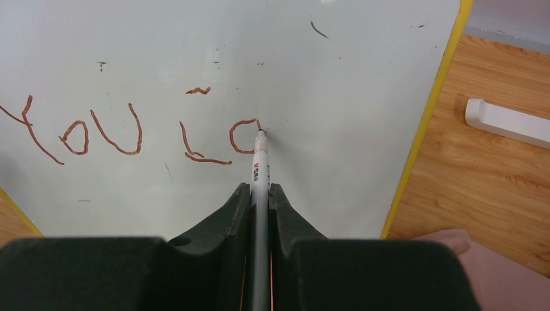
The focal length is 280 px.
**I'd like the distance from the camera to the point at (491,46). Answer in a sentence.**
The distance from the camera to the point at (491,46) comes out to 15.7 in.

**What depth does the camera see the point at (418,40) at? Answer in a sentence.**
The point at (418,40) has a depth from the camera of 6.2 in.

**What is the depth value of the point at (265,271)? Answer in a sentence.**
From the lens, the point at (265,271) is about 3.9 in away.

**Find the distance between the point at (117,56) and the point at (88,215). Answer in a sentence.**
The actual distance between the point at (117,56) and the point at (88,215) is close to 6.7 in.

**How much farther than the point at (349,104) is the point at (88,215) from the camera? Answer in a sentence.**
Behind the point at (349,104), at a greater camera distance, sits the point at (88,215), by 2.9 in.

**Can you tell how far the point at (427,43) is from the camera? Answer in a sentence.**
The z-distance from the camera to the point at (427,43) is 6.3 in.

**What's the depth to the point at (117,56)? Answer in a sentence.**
The scene depth at the point at (117,56) is 6.5 in.

